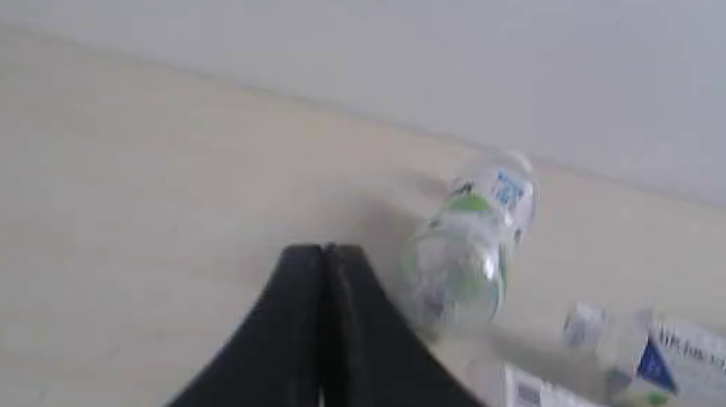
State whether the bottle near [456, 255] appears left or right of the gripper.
Right.
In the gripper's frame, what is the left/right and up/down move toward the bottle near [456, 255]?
Right: 8.1 cm and down: 16.4 cm.
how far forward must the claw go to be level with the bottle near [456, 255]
27.2 cm.
